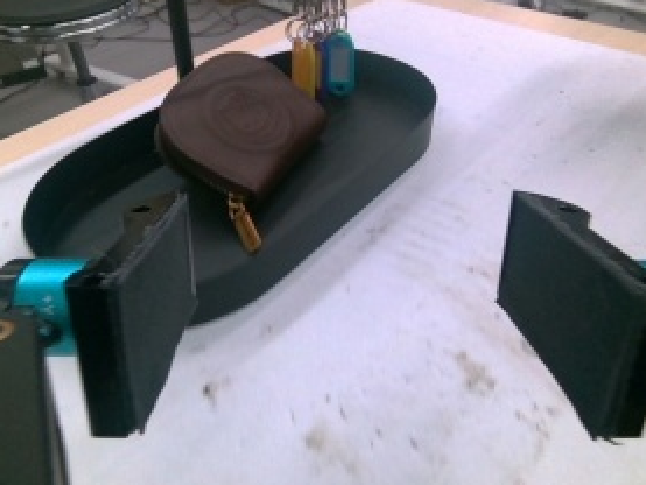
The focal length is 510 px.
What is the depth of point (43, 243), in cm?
27.2
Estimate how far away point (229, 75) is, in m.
0.327
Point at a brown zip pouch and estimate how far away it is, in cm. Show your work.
Pixel: (243, 122)
Edge pixels: (185, 79), (282, 176)
Apparent size = √((282 − 185)² + (176 − 79)²) = 137 px
True size ≈ 8.5 cm
Depth = focal length × true size / apparent size = 510 × 8.5 / 137 = 31.6 cm
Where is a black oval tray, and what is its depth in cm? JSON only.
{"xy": [113, 173], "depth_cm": 33.6}
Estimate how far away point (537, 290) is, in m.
0.096
